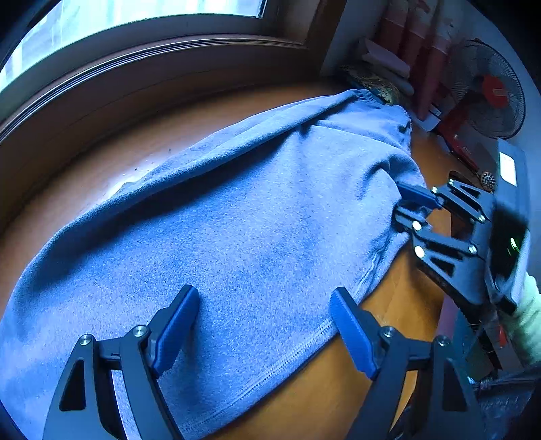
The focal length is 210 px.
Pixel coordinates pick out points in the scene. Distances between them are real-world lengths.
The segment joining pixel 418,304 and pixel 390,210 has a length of 10.9 centimetres.
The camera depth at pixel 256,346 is 13.6 centimetres.
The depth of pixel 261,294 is 15.6 centimetres.
